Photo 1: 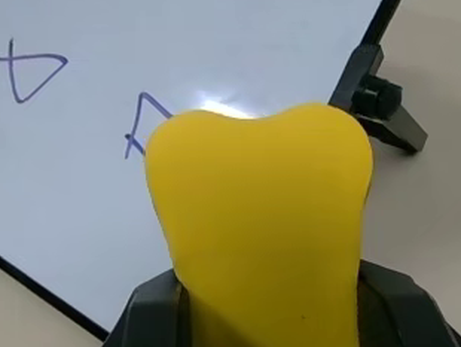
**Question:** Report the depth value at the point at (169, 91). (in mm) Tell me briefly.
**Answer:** Looks like 243 mm.

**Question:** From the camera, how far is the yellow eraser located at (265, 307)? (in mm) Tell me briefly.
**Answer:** It's about 86 mm away.

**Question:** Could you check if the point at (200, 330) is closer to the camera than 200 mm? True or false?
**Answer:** true

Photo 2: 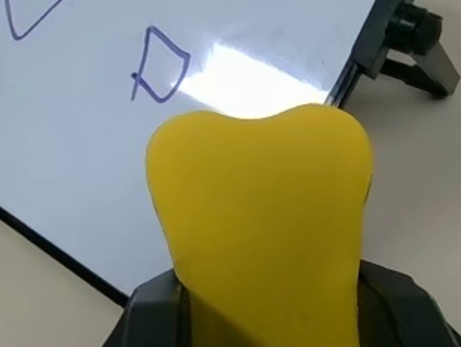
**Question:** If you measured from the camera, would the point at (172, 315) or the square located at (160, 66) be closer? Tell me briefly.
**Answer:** The point at (172, 315), I think.

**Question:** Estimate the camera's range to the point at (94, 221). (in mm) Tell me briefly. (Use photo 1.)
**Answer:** Around 242 mm.

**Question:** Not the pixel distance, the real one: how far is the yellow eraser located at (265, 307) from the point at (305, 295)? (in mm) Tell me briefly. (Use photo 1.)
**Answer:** Best guess: 6 mm.

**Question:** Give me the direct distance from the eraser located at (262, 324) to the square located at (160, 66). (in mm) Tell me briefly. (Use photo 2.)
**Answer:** Looks like 153 mm.

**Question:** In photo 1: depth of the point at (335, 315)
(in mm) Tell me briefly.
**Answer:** Around 86 mm.

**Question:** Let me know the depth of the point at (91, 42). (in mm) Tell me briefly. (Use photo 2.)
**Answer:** Close to 237 mm.

